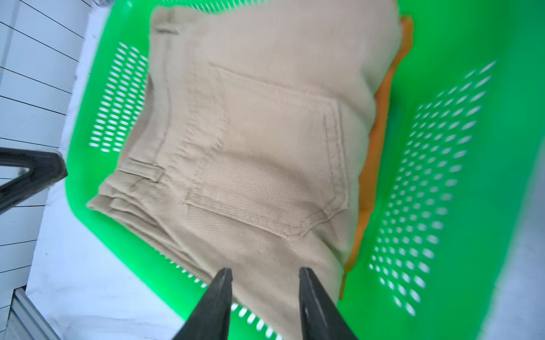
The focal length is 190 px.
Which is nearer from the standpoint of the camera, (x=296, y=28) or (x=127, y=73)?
(x=296, y=28)

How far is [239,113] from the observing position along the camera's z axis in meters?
0.162

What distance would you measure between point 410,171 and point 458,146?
0.142ft

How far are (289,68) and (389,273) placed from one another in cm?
15.4

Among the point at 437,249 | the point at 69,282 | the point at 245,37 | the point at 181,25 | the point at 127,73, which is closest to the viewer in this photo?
the point at 437,249

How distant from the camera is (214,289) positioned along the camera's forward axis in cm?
8.2

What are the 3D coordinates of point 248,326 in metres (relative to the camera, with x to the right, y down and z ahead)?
(-0.012, 0.096, 0.125)

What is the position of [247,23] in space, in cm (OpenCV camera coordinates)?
(-1.4, -10.1, 14.1)

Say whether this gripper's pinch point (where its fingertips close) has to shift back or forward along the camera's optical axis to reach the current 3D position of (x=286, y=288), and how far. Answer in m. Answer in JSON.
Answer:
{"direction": "forward", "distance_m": 0.029}

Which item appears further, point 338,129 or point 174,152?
point 174,152

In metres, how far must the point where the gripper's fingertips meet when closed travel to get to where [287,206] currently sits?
0.059

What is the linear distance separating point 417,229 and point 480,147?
0.056 meters

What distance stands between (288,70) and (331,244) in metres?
0.116

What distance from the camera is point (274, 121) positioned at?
147 millimetres

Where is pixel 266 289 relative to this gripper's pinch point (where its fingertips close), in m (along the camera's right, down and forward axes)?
(-0.001, 0.023, 0.031)

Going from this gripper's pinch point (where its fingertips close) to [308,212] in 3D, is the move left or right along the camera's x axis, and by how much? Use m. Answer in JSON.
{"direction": "right", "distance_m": 0.030}

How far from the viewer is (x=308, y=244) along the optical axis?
13.4 centimetres

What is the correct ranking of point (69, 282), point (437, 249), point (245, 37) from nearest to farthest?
1. point (437, 249)
2. point (245, 37)
3. point (69, 282)

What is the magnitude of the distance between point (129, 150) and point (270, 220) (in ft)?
0.595

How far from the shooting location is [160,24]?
19.7 centimetres

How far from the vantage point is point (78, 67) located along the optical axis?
18.53 inches

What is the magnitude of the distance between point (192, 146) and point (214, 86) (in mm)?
58

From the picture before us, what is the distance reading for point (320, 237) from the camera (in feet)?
0.446

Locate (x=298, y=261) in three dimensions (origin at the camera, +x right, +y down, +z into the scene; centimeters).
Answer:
(2.2, 5.9, 13.2)

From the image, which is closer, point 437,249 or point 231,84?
point 437,249

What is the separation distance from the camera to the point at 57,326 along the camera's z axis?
0.364 m

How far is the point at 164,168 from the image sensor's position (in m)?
0.193
